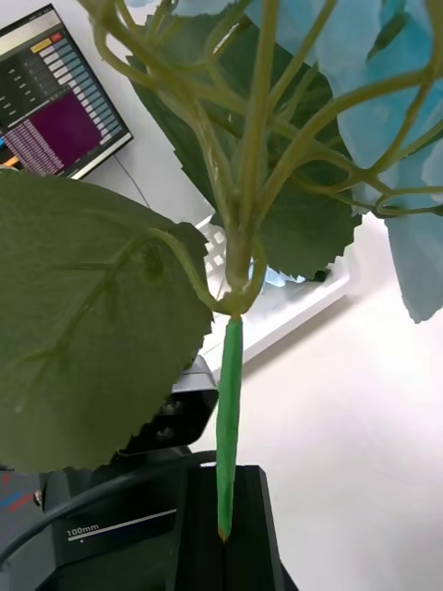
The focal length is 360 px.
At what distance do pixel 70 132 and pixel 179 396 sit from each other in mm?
1984

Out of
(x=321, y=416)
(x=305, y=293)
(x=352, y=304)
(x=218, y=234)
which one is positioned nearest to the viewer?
(x=321, y=416)

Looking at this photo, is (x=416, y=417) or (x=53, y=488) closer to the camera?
(x=53, y=488)

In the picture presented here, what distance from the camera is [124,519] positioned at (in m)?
0.155

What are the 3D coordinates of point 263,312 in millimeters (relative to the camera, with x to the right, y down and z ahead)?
(77, 26, 604)

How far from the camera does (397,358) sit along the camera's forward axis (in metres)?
0.448

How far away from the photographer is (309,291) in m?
0.586

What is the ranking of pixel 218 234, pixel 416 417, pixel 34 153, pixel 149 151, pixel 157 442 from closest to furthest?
pixel 157 442
pixel 416 417
pixel 218 234
pixel 34 153
pixel 149 151

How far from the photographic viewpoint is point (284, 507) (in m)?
0.395

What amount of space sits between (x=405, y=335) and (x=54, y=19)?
2.078 meters

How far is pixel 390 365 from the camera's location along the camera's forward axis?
44.7 centimetres

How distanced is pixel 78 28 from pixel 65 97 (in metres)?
0.329

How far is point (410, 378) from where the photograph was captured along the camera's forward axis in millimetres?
425

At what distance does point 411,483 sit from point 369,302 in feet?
0.809

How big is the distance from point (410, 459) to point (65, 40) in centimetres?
215.0

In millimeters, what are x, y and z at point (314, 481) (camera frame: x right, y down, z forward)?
(108, 205, 399)

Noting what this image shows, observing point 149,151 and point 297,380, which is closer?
point 297,380

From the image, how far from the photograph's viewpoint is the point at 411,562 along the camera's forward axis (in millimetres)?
317

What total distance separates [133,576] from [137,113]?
7.008ft

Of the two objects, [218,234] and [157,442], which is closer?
[157,442]

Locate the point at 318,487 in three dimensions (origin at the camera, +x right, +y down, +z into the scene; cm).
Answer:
(11.1, 20.8, 39.2)

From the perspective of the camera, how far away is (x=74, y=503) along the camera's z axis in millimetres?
157

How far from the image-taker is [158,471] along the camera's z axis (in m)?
0.175
